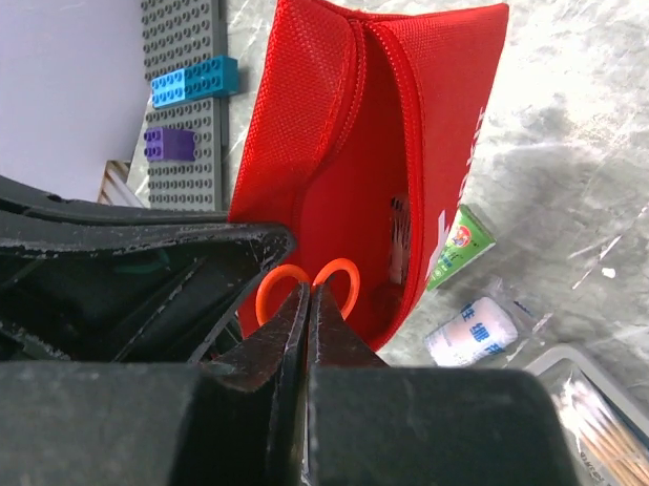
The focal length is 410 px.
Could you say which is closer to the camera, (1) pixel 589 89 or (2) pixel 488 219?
(1) pixel 589 89

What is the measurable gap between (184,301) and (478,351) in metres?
0.196

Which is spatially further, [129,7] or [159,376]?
[129,7]

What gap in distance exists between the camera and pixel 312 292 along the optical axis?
0.134 metres

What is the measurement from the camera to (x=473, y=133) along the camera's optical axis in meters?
0.165

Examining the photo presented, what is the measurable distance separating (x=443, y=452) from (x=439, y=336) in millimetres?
270

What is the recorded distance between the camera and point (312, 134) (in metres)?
0.124

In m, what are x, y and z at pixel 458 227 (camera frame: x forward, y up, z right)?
(0.281, 0.011, 0.092)

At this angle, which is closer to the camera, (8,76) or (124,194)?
(8,76)

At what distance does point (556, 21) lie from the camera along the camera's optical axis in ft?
0.817

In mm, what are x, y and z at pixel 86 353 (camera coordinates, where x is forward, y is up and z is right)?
(129, -34, -74)

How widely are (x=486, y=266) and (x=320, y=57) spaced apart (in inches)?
8.74

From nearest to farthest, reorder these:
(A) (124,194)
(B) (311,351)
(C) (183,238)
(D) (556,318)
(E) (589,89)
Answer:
1. (B) (311,351)
2. (C) (183,238)
3. (E) (589,89)
4. (D) (556,318)
5. (A) (124,194)

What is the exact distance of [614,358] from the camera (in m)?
0.246

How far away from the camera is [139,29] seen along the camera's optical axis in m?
0.512

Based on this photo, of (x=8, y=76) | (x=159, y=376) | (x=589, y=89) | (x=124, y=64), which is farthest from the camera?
(x=124, y=64)

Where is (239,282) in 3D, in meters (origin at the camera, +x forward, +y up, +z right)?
(0.159, -0.015, -0.032)

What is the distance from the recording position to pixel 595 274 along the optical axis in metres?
0.248

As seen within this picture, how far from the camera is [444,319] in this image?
0.310 m

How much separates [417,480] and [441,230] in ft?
0.453

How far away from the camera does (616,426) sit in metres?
0.229

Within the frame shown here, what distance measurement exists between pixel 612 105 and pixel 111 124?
57.3 cm

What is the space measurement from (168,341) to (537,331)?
0.233 meters
